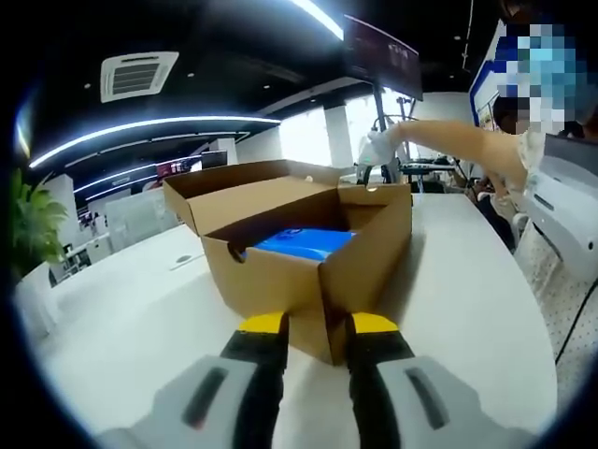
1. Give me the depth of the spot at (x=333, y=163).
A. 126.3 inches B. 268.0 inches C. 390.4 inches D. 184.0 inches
D
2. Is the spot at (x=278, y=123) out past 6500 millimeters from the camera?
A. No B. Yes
A
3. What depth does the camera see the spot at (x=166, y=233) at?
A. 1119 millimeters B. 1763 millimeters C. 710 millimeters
C
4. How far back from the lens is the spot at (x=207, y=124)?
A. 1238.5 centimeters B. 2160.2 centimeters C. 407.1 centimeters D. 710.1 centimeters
C
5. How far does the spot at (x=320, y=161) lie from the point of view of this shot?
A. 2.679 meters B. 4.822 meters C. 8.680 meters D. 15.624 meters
B
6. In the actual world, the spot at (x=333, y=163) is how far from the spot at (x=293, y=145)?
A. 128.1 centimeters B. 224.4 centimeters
A
